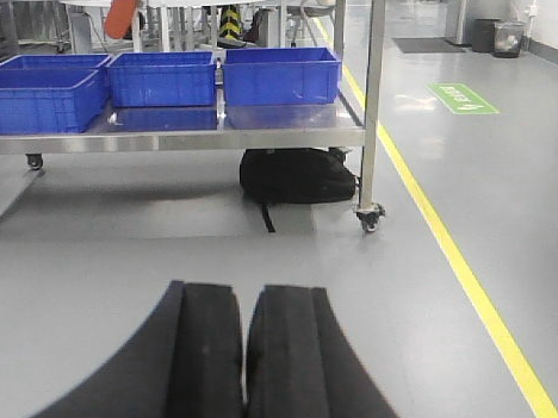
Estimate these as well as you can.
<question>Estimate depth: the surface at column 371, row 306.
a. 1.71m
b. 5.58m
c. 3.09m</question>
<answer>a. 1.71m</answer>
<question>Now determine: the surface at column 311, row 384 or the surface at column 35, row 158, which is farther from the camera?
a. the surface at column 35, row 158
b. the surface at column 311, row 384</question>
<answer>a. the surface at column 35, row 158</answer>
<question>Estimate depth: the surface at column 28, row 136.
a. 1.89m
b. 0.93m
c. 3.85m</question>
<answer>a. 1.89m</answer>
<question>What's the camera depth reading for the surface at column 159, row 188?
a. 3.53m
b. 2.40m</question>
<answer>b. 2.40m</answer>
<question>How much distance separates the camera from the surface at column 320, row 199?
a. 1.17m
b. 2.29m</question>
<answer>b. 2.29m</answer>
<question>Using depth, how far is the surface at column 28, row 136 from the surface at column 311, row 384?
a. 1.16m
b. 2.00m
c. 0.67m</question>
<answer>b. 2.00m</answer>
